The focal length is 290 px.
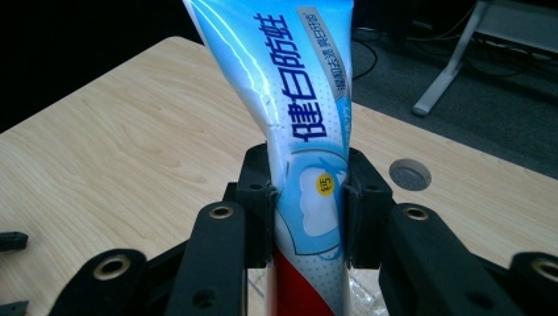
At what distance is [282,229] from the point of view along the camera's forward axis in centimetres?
8.4

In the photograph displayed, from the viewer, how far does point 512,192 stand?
1.074 feet

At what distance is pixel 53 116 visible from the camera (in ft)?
1.529

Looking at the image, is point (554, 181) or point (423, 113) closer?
point (554, 181)

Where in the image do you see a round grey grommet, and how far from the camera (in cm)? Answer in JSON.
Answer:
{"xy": [409, 175], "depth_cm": 35.3}

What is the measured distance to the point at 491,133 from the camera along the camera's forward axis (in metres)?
1.192

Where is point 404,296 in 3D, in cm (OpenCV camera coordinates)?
(2.9, 3.2, 6.6)

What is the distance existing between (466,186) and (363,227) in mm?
325

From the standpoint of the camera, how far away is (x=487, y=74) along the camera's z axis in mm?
1436

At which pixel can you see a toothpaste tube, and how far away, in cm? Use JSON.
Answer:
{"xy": [309, 150], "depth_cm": 8.6}

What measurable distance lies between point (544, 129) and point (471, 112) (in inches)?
10.84

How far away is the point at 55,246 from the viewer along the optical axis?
1.051 ft

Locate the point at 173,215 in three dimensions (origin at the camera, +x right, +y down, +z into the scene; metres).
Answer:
(-0.123, 0.066, 0.336)

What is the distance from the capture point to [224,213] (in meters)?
0.077

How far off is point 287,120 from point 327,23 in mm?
39

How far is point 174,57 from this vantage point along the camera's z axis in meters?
0.555

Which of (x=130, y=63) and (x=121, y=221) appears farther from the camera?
(x=130, y=63)

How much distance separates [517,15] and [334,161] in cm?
156.0

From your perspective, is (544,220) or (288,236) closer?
(288,236)
